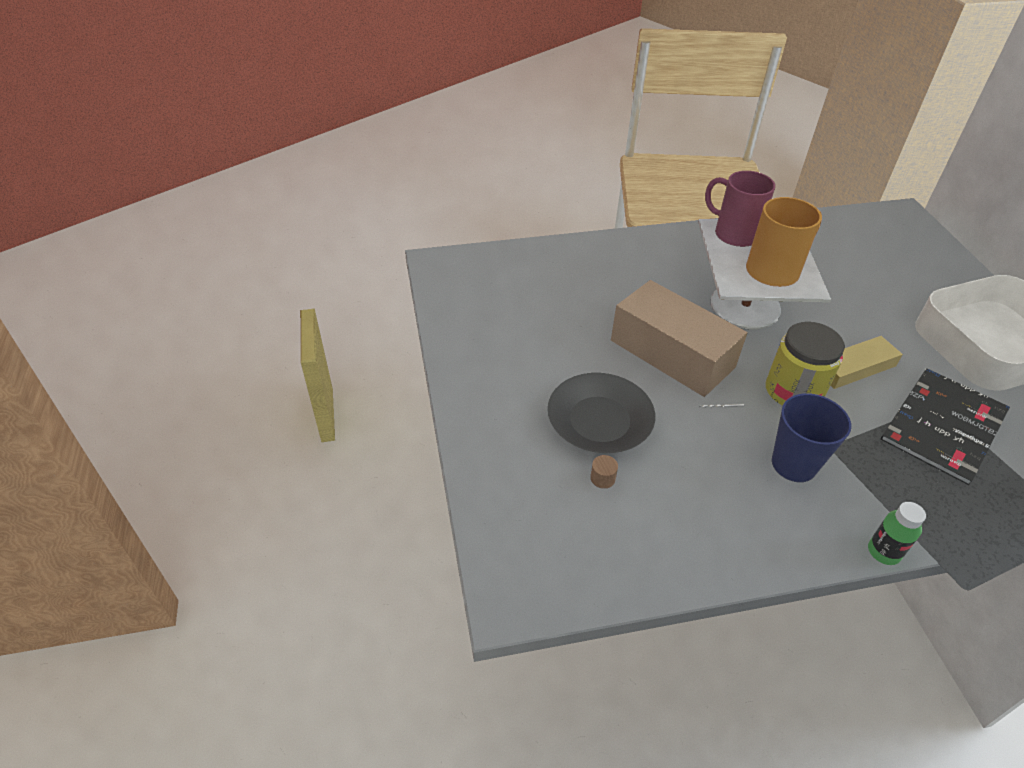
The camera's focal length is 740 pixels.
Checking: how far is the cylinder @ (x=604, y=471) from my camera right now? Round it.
3 feet.
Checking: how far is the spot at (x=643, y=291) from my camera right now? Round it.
4 feet.
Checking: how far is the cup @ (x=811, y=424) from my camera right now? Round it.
3 feet.
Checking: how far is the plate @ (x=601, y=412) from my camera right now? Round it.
4 feet.
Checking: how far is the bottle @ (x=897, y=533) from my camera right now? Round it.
3 feet.
